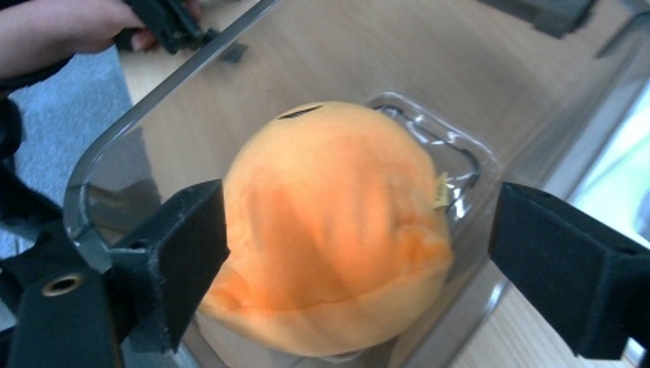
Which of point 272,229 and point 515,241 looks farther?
point 272,229

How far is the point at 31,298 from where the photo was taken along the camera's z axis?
2.20 inches

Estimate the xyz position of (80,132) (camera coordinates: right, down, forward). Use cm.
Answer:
(-84.2, -17.6, 114.2)

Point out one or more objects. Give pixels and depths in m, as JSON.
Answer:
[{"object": "orange plush toy", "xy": [338, 230], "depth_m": 0.132}]

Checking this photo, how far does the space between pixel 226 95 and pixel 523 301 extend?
294 mm

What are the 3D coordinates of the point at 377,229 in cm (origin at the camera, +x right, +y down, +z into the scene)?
(2.1, 1.8, 13.4)

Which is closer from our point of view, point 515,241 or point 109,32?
point 515,241

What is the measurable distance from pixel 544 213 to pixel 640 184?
0.729ft

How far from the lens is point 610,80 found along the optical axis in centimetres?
27.3

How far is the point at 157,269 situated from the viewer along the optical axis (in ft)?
0.205

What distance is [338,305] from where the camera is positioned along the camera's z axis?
0.422ft

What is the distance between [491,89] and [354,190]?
21.0cm

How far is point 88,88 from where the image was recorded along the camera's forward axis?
122.7 centimetres

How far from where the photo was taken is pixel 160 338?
0.066 m

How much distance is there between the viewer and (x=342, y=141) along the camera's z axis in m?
0.155

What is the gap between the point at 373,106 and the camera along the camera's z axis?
29.2 centimetres

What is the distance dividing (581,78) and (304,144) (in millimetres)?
266
